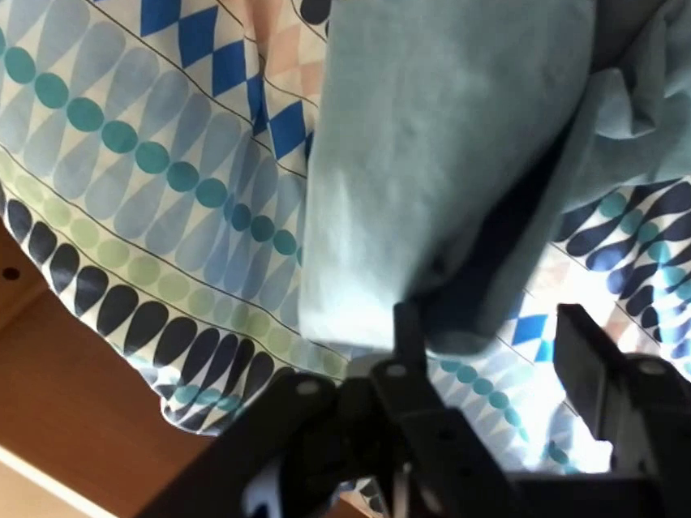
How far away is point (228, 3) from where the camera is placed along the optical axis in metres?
0.345

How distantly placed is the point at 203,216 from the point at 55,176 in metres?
0.081

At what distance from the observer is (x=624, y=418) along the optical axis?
4.61 inches

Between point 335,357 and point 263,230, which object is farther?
point 335,357

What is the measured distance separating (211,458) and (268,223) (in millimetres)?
299

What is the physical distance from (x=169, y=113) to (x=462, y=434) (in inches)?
11.63

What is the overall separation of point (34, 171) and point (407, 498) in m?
0.314

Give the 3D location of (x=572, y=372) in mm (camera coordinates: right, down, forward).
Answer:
(59, 30, 152)

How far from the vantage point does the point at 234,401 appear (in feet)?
1.343

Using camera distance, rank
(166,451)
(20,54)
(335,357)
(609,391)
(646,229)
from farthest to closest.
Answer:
(166,451), (335,357), (646,229), (20,54), (609,391)

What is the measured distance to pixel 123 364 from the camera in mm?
553

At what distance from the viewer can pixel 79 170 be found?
0.338 m

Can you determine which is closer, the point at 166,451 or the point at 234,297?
the point at 234,297

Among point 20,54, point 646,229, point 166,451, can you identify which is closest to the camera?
point 20,54

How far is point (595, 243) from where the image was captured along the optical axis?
1.234 ft

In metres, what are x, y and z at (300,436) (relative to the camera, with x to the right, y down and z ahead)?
(-0.008, 0.032, 0.106)

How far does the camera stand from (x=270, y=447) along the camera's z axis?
101mm

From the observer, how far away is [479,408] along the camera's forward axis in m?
0.484

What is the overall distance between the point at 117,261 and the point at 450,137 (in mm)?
240

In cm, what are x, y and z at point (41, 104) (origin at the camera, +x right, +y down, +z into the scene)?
(-16.0, -8.2, 32.7)

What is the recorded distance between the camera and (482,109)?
179 millimetres

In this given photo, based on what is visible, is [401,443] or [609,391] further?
[609,391]

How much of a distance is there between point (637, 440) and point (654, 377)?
22mm
